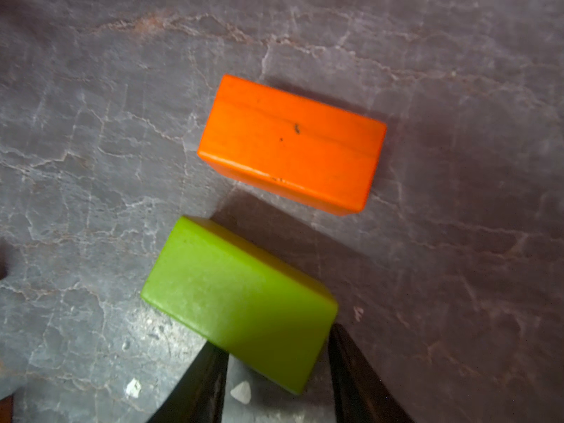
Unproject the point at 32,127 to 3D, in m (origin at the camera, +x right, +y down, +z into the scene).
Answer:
(-0.125, -0.039, 0.114)

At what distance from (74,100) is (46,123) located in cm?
1.7

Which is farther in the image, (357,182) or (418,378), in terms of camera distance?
(418,378)

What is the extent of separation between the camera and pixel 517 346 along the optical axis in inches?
4.04

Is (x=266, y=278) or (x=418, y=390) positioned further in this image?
(x=418, y=390)

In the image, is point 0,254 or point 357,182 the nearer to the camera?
point 357,182

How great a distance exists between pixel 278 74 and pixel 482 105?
0.312ft

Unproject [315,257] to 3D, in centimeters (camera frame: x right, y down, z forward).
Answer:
(1.5, 1.9, 10.7)

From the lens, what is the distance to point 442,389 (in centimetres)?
10.2

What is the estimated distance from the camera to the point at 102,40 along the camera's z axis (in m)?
0.117

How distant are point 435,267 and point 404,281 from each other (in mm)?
15

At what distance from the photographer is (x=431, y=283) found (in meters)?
0.105

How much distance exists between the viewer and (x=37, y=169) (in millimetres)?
113

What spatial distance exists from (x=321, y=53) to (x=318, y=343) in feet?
0.381

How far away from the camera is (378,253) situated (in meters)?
0.106

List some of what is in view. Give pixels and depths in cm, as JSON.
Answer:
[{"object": "green block", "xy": [238, 304], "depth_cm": 7.7}, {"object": "orange block", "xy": [293, 142], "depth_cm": 8.0}, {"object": "tabletop", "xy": [51, 146], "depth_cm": 11.3}]

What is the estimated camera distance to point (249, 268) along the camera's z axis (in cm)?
7.7

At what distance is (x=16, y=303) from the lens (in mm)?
108
